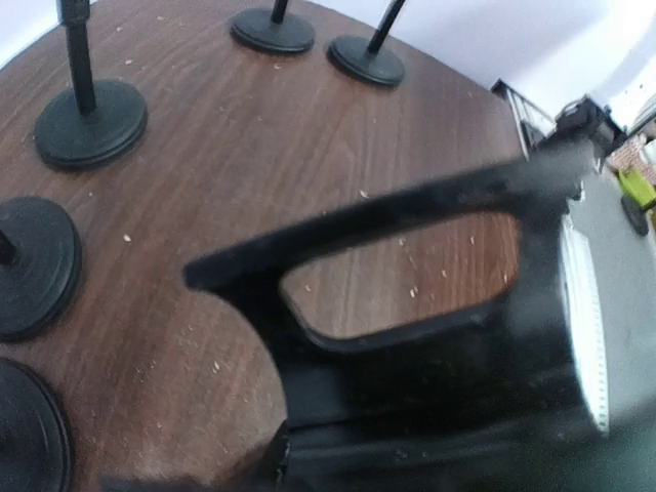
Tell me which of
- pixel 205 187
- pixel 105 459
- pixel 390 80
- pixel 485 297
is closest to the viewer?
pixel 105 459

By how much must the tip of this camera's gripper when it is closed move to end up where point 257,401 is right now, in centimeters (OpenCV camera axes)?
(-5.2, 4.0, 11.3)

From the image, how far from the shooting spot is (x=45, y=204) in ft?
0.617

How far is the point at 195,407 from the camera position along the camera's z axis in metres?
0.190

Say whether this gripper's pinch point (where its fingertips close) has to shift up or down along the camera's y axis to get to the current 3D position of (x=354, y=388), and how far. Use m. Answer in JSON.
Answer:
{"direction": "up", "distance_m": 0.026}

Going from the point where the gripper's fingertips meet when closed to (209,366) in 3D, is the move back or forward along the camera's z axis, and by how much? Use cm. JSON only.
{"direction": "forward", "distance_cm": 11.2}

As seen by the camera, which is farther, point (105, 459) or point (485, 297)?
point (485, 297)

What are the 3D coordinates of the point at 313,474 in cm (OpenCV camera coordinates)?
(-0.5, 4.7, 6.4)

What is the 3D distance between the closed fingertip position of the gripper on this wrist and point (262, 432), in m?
0.130

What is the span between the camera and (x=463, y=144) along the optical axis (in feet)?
1.386

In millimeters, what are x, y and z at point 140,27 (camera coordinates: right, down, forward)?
(-250, -292, 324)

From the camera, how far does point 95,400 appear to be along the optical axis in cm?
16.7

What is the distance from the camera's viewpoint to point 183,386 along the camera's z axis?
0.193 meters

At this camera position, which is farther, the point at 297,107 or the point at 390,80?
the point at 390,80

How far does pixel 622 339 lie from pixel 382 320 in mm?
416

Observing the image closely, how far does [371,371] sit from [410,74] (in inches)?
19.92

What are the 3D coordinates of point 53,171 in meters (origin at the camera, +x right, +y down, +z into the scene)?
(-0.236, -0.071, 0.215)

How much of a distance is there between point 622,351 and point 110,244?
2.038 ft

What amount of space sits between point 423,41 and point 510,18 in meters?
0.176

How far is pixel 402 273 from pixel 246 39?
331 millimetres

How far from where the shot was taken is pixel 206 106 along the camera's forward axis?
298mm

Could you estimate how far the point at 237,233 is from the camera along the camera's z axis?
253 millimetres

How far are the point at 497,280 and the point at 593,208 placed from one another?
14.89 inches

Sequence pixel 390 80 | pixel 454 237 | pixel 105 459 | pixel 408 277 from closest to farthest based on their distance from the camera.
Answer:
pixel 105 459 → pixel 408 277 → pixel 454 237 → pixel 390 80

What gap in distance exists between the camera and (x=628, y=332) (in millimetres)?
400

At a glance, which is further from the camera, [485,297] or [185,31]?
[185,31]

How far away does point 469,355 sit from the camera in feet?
0.199
